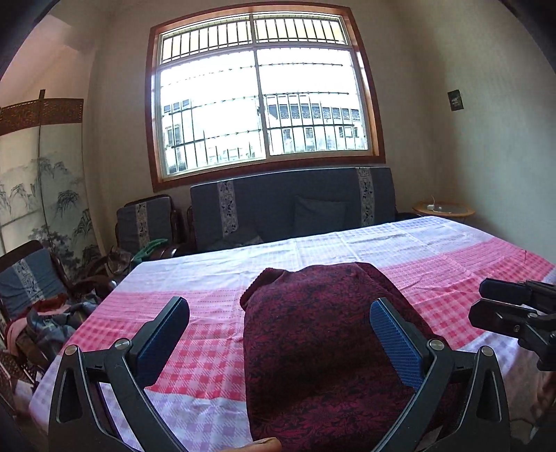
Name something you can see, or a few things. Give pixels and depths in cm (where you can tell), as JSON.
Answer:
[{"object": "dark blue cushioned sofa", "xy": [292, 205], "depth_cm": 145.5}, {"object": "pink-and-white checked bedspread", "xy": [195, 348], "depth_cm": 34.0}, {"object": "barred window", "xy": [264, 104]}]

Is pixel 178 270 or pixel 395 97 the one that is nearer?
pixel 178 270

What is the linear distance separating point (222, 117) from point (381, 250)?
163.8 cm

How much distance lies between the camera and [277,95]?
155.1 cm

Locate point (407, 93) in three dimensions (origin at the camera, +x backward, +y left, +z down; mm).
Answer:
(-1444, -1237, -1358)

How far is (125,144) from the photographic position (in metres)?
1.339

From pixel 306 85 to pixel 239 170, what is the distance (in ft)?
3.245

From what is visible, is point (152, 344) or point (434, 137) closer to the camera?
point (152, 344)

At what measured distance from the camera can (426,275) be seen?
0.453 meters

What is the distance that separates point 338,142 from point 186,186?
136.5 centimetres

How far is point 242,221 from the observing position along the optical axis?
4.831 feet

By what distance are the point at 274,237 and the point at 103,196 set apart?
1.603 metres

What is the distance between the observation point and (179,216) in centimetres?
151.1

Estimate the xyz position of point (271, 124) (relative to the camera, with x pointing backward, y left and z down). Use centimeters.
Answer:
(-163.1, 5.8, -92.2)

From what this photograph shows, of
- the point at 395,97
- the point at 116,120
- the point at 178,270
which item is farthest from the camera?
the point at 395,97

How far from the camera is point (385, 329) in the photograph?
0.082 meters

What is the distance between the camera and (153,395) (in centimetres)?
22.1

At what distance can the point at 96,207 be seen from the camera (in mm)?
1377
